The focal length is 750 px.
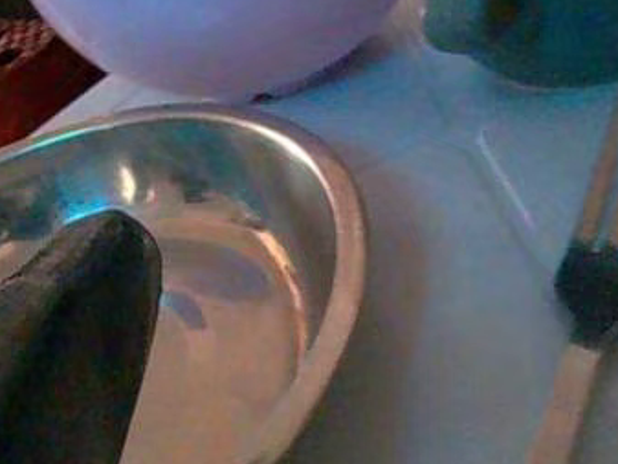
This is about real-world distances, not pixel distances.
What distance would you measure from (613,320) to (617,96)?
7.6 cm

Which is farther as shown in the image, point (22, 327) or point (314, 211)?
point (314, 211)

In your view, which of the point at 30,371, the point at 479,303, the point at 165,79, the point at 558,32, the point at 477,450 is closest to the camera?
the point at 30,371

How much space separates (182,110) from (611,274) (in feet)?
0.377

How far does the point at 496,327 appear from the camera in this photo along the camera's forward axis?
0.479 feet

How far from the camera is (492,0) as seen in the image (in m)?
0.170

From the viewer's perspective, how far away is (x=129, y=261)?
3.51 inches

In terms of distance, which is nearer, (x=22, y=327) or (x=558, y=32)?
(x=22, y=327)

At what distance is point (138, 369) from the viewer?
3.75 inches

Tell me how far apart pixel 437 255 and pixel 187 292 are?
58 millimetres

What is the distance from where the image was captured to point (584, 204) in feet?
0.533

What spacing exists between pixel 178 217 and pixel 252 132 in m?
0.030

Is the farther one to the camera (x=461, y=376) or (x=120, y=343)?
(x=461, y=376)

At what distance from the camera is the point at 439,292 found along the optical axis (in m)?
0.156

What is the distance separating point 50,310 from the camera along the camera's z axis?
0.073 m

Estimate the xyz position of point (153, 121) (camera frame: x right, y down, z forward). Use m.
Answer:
(-0.041, -0.029, 0.201)

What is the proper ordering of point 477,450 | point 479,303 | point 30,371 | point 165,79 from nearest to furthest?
point 30,371 < point 477,450 < point 479,303 < point 165,79

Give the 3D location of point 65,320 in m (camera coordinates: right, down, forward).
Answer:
(-0.023, 0.008, 0.073)

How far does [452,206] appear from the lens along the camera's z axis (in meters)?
0.175

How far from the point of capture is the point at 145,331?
96 millimetres

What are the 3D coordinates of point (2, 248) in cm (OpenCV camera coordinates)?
(-8.2, 0.4, 20.5)

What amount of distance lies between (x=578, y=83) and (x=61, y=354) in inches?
6.41

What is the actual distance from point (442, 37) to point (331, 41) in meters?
0.047
